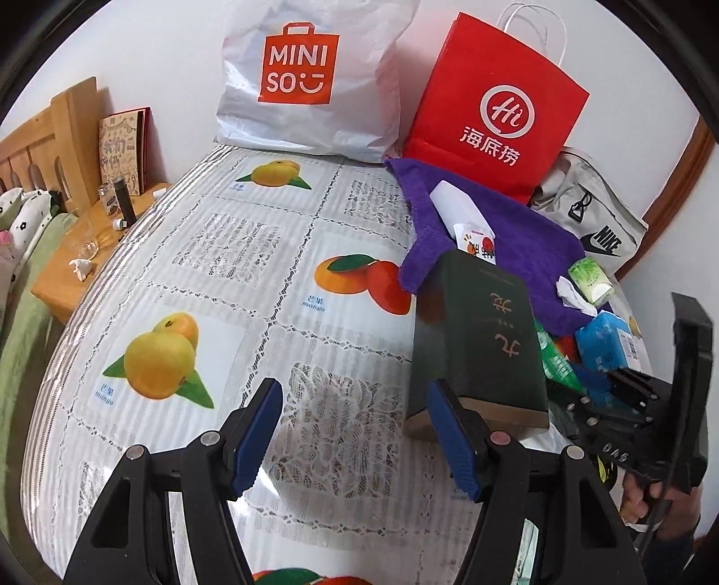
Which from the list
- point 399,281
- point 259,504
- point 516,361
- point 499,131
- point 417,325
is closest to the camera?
point 259,504

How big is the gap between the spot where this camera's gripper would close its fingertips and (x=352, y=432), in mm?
47

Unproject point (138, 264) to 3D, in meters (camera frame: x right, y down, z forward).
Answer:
(-0.184, -0.041, 0.179)

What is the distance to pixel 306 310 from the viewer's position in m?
0.198

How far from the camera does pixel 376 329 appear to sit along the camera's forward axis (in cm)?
20.4

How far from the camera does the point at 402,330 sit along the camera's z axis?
209 mm

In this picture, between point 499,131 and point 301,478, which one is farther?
point 499,131

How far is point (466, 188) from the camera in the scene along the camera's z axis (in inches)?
13.18

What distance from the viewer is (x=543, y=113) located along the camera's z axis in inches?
9.74

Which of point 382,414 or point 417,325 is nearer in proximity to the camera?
point 382,414

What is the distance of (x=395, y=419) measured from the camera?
0.557 ft

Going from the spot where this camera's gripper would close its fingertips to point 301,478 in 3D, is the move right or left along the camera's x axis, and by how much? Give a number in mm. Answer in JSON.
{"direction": "left", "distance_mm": 30}

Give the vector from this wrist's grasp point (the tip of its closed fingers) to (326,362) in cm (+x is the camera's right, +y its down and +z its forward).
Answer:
(-1.9, -0.2, 4.9)

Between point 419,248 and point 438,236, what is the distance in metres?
0.019

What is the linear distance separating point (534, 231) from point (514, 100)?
214 millimetres

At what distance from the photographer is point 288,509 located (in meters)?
0.122

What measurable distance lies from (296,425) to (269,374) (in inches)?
1.41

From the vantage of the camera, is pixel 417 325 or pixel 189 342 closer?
pixel 189 342

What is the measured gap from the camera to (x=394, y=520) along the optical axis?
0.130 meters

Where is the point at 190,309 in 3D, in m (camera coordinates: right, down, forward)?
(-0.117, -0.002, 0.173)

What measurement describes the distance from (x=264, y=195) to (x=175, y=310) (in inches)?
6.18

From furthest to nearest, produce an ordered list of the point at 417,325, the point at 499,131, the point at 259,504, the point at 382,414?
the point at 499,131
the point at 417,325
the point at 382,414
the point at 259,504

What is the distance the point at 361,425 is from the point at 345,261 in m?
0.135

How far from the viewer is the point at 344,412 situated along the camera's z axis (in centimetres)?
16.4

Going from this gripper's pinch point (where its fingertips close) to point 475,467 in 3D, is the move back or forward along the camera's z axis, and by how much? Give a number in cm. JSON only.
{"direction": "back", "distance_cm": 6.5}

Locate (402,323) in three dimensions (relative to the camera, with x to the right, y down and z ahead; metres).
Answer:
(0.037, 0.008, 0.212)

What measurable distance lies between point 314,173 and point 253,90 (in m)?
0.137
